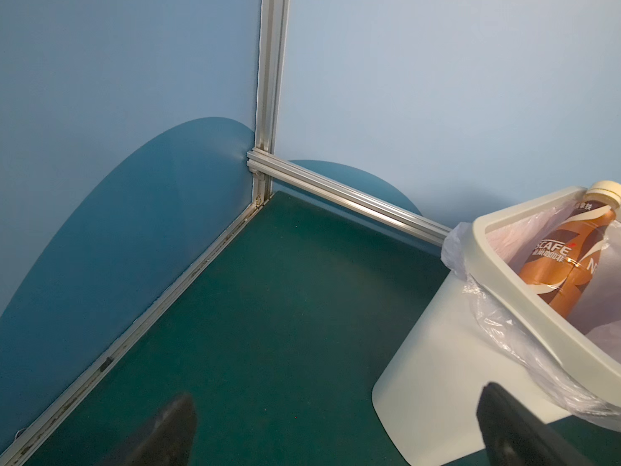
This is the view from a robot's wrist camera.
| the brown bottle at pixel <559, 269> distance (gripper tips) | 301 mm |
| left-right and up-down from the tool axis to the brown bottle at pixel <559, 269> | 234 mm to the right; 70 mm down |
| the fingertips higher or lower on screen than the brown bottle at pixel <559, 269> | lower |
